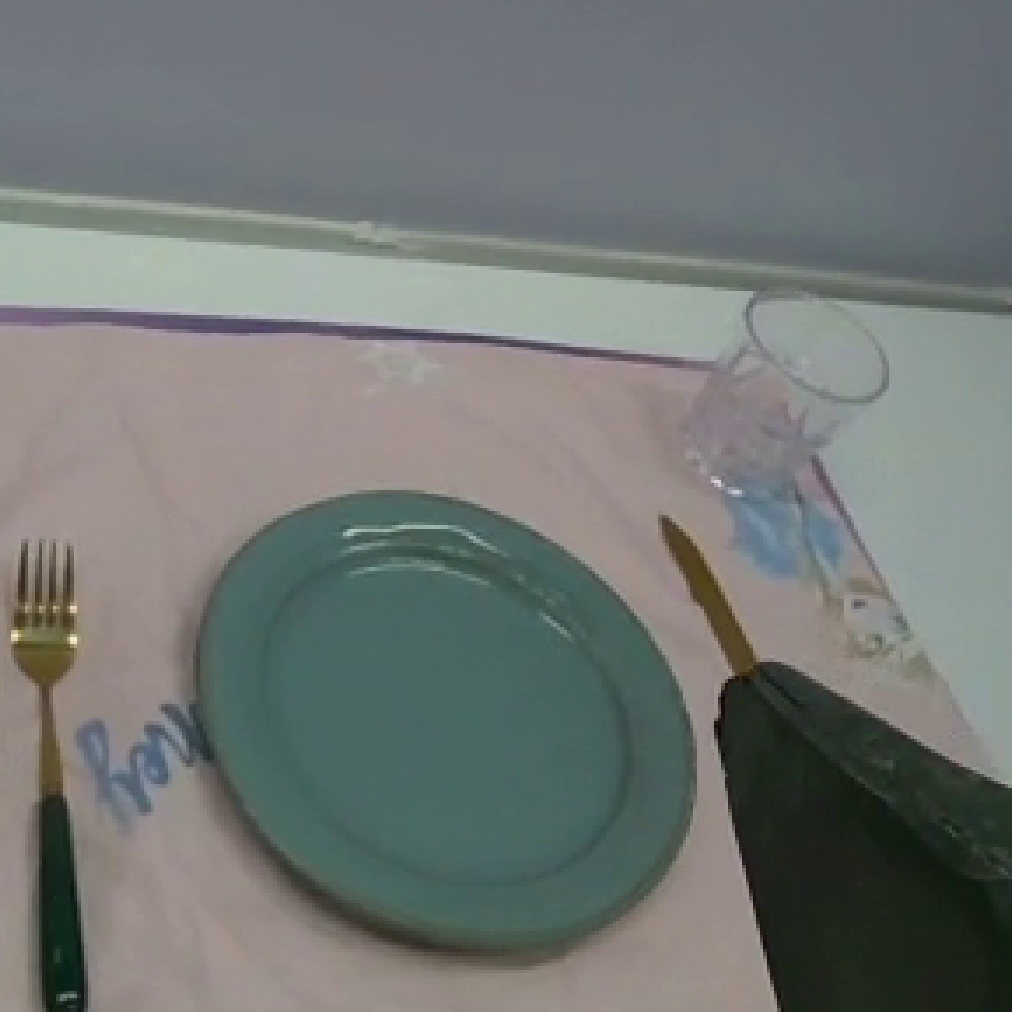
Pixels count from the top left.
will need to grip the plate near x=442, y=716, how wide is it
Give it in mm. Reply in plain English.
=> Side to side, the width of the plate near x=442, y=716 is about 219 mm.
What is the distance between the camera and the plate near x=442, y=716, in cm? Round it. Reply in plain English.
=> The depth of the plate near x=442, y=716 is 58 cm.
